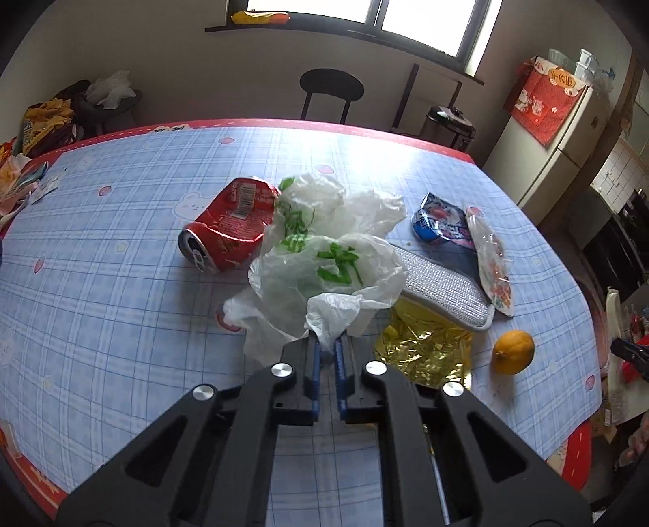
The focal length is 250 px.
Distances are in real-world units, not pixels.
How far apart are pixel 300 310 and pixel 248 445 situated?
87 millimetres

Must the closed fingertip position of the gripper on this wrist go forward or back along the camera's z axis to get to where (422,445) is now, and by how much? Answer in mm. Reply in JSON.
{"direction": "back", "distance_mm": 86}

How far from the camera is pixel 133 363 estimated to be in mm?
156

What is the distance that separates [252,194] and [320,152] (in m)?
0.203

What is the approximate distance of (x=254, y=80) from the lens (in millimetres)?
917

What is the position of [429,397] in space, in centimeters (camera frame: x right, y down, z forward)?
(3.5, 4.7, 7.0)

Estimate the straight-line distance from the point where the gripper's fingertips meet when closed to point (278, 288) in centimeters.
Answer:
3.2

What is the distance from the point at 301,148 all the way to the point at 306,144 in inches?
0.80

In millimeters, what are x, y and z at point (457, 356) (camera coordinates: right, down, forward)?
(122, 89, 195)

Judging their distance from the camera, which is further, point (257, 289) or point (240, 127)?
point (240, 127)

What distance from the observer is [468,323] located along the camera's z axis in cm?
19.7

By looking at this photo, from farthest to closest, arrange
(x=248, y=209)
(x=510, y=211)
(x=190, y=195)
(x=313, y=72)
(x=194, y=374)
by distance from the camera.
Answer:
(x=313, y=72) > (x=510, y=211) > (x=190, y=195) > (x=248, y=209) > (x=194, y=374)

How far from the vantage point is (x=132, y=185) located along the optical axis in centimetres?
27.7

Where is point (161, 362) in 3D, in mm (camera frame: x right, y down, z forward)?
(-139, 87, 165)

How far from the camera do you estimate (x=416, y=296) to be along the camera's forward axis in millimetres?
199

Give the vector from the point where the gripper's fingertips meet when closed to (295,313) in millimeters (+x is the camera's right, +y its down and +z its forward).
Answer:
(-16, -6, 1)

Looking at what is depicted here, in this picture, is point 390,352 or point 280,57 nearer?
point 390,352

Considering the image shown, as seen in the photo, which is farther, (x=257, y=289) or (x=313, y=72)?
(x=313, y=72)

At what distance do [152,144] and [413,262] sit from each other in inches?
18.67

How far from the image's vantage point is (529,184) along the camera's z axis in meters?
1.134

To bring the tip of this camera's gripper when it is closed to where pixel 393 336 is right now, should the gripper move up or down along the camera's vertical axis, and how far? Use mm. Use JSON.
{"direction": "down", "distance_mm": 30}

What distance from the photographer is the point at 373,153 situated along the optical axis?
416mm

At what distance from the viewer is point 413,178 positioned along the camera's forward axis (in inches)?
15.36

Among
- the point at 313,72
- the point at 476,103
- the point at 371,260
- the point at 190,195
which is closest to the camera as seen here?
the point at 371,260

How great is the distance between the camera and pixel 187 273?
22.0cm

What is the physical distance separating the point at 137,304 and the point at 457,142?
4.349 ft

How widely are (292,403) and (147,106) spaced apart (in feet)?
4.547
